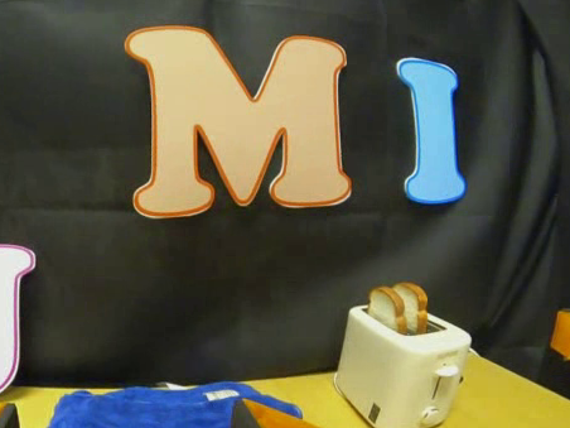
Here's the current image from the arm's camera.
Between the black cloth wall located at (24, 124) and the surface at (285, 144), the one that comes first in depth is the black cloth wall located at (24, 124).
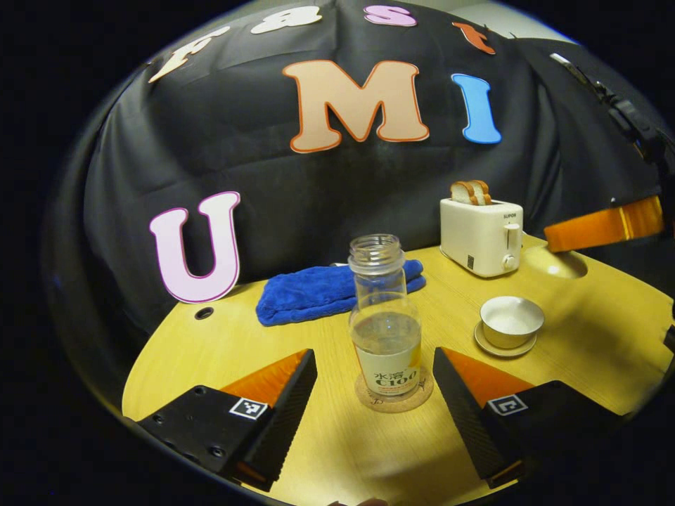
Between the white teacup located at (511, 320) and the round cork coaster located at (394, 399), the one that comes first in depth is the round cork coaster.
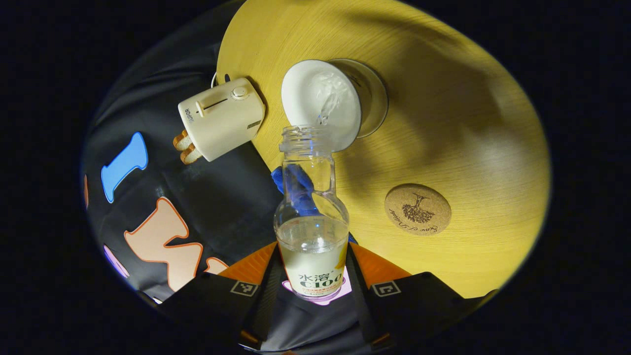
Between the surface at (213, 171) and the surface at (322, 162), the one that comes first in depth is the surface at (322, 162).
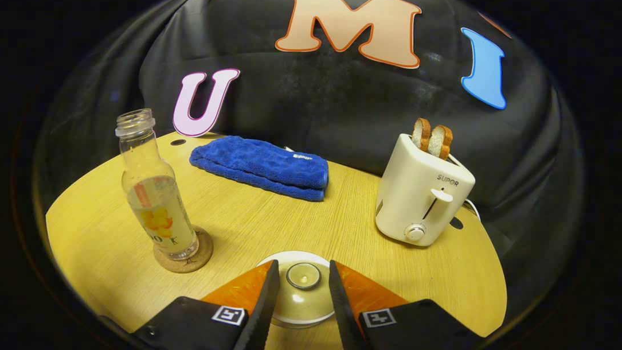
Between the beige teacup lid located at (296, 301) and the folded blue cloth located at (262, 166), the one that comes first in depth is the beige teacup lid.
